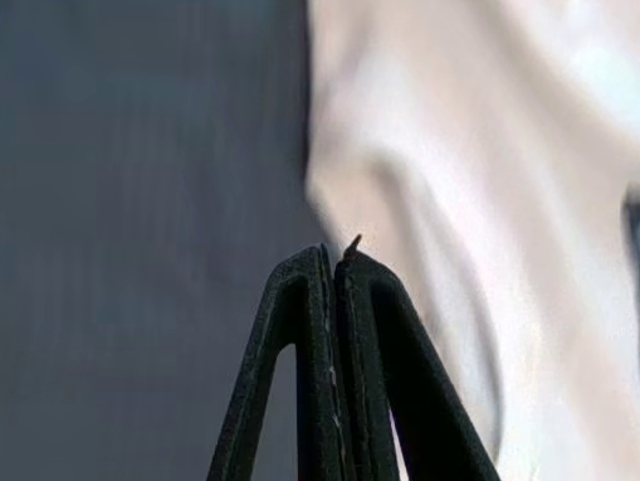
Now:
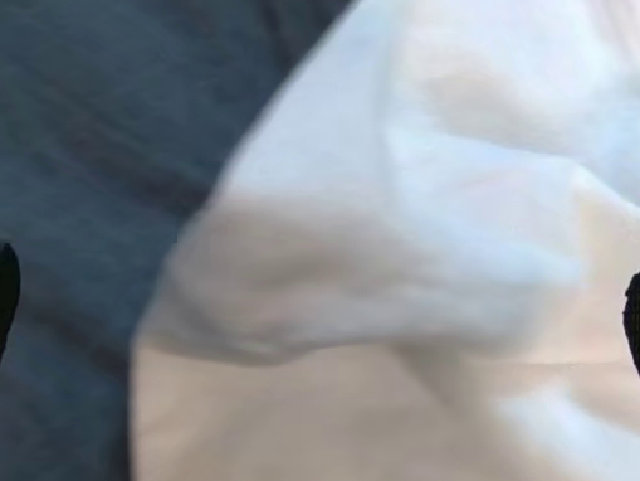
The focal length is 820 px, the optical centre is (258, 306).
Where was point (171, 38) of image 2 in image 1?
out of view
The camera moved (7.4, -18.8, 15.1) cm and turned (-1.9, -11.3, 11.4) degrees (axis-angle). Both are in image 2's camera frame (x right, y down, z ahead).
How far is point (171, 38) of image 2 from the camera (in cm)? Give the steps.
Match in image 1: out of view, so can't triangulate
Estimated depth: about 16.9 cm
